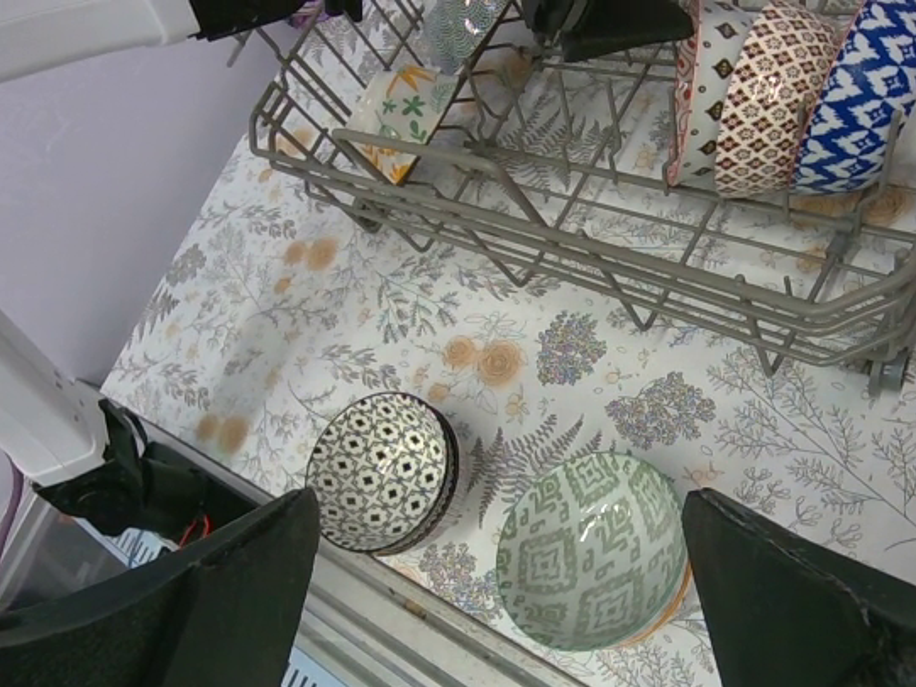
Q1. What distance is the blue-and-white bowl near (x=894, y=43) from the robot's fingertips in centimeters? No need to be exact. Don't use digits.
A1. thirty-three centimetres

